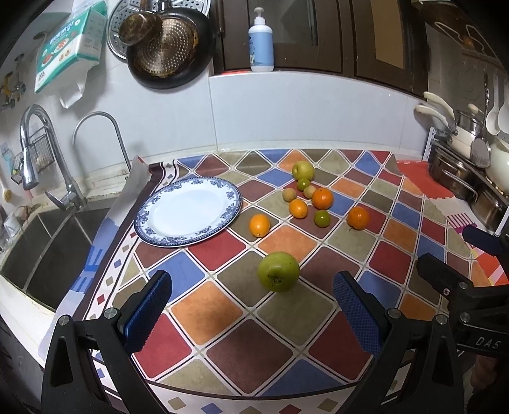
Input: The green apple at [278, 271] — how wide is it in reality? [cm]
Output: It measures about 4.9 centimetres.
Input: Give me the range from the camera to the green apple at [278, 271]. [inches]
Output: That's 8.2 inches.
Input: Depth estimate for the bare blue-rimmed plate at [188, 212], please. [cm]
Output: Roughly 36.7 centimetres from the viewpoint.
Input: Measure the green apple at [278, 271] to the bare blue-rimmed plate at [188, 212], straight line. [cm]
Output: About 23.2 centimetres, straight-line.
